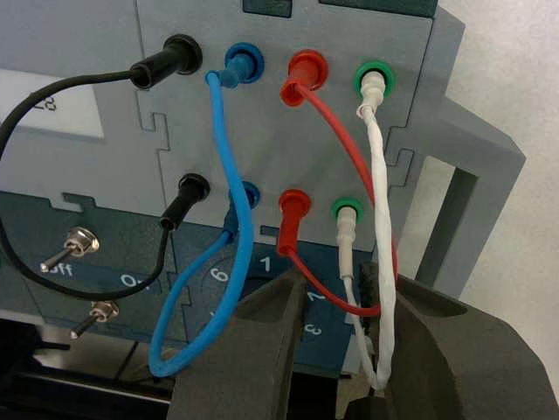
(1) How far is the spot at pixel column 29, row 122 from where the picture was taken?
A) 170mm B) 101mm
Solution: A
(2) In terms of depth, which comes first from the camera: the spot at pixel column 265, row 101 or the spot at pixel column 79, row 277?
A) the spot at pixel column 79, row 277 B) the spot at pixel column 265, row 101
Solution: B
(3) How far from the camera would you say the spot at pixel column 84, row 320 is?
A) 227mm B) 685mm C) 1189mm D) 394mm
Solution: A
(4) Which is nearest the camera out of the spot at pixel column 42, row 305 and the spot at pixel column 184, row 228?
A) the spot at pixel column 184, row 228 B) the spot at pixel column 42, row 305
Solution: A
